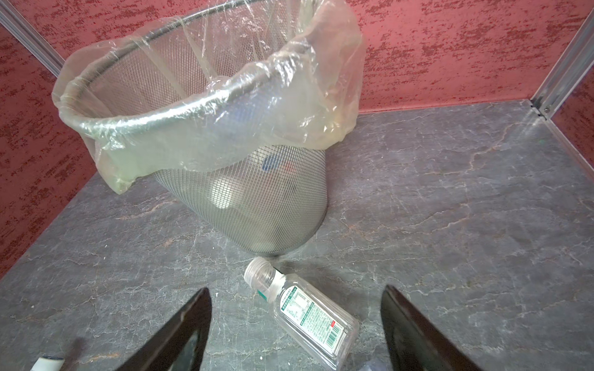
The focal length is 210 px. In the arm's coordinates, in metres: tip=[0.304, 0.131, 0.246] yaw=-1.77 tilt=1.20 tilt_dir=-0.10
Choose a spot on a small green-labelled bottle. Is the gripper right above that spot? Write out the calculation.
Small green-labelled bottle: at (316, 322)
Where the gripper would land: (332, 341)
Error right in the picture ≈ -0.016 m
Error up in the picture ≈ 0.016 m
Picture right, in the arm's axes = (cos(yaw), sin(yaw)) = (cos(-1.77), sin(-1.77)) = (-0.198, -0.980)
Picture up, in the arm's axes = (-sin(yaw), cos(yaw)) = (0.980, -0.198)
Move = error right × picture right + error up × picture up = -0.016 × (-0.198, -0.980) + 0.016 × (0.980, -0.198) = (0.019, 0.013) m
Target = tip + move = (0.304, 0.131) + (0.019, 0.013) = (0.323, 0.144) m
Length of the move = √(0.019² + 0.013²) = 0.023 m
Lined up (within 0.02 m)? 0.023 ≥ 0.02, so no
